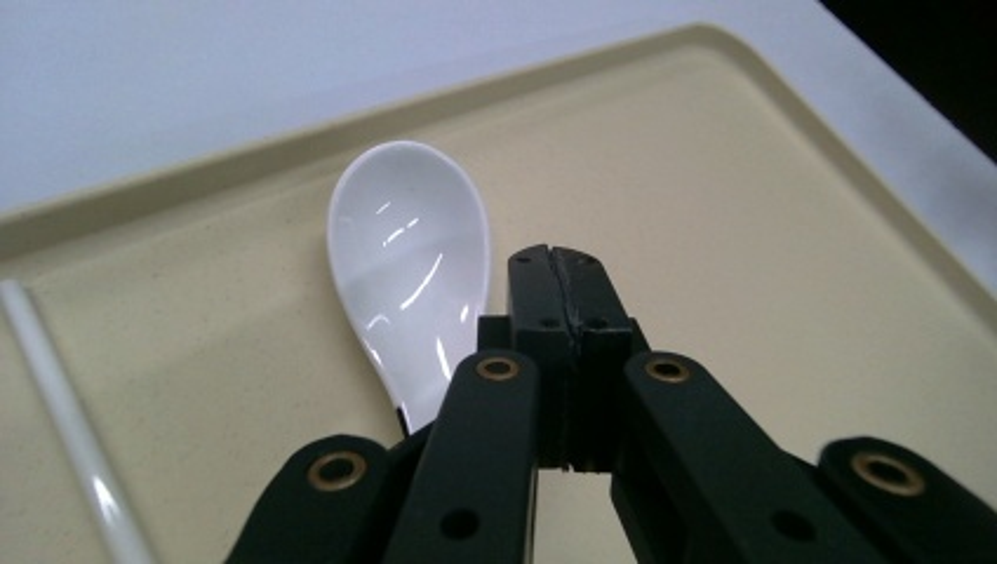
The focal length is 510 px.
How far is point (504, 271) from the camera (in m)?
0.159
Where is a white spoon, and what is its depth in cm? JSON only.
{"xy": [412, 276], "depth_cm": 13.2}
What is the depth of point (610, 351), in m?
0.080
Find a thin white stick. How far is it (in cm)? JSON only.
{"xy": [59, 388], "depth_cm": 10.2}
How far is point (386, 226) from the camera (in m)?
0.134
